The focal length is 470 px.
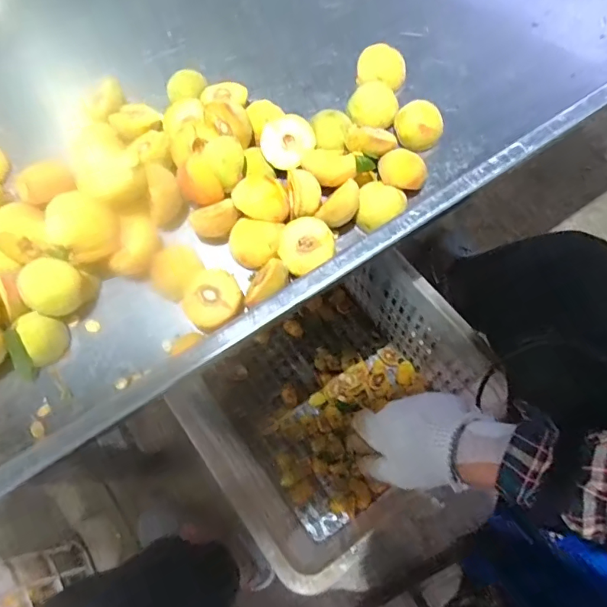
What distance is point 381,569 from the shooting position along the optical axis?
0.75 meters

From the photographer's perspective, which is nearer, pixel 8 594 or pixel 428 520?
pixel 8 594

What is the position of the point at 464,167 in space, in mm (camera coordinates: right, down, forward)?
(190, -160, 545)

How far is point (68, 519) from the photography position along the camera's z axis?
0.84 meters

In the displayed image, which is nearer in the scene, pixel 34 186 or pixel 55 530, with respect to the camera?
pixel 34 186

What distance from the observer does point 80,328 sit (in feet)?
1.67

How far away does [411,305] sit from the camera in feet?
2.23

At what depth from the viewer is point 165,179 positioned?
0.51 metres

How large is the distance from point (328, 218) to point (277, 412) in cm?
46.3

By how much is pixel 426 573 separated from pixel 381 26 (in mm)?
811

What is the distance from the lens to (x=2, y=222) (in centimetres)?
51.6

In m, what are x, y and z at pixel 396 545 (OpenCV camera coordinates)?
(0.153, 0.396, 0.762)

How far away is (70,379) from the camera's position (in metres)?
0.49

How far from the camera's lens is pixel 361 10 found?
2.099ft

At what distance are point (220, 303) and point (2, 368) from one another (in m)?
0.25

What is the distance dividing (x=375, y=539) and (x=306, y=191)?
58.9 centimetres

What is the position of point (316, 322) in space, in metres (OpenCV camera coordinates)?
(0.024, 0.036, 0.887)

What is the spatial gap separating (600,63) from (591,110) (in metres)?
0.14

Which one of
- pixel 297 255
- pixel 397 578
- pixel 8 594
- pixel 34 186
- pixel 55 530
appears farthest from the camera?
pixel 55 530

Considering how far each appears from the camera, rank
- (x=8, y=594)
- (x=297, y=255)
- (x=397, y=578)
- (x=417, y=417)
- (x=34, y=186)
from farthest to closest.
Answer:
(x=397, y=578) > (x=8, y=594) > (x=34, y=186) > (x=297, y=255) > (x=417, y=417)

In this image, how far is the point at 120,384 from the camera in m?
0.47

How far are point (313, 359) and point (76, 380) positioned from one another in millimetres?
462
